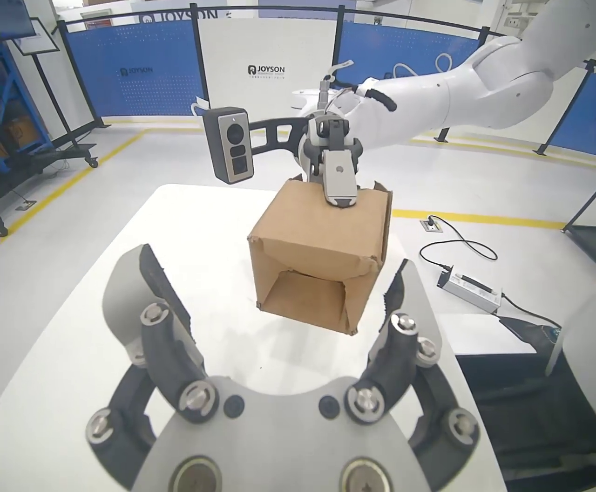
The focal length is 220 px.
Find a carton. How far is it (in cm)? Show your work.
Pixel: (317, 256)
Endpoints: (253, 229), (382, 264)
Apparent size = √((382 − 253)² + (264 − 229)²) = 134 px
Actual size ≈ 7.6 cm
Distance from the camera = focal length × actual size / apparent size = 220 × 7.6 / 134 = 12.5 cm
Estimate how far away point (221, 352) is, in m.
0.296
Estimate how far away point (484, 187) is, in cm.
190.8
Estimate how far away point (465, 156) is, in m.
2.379
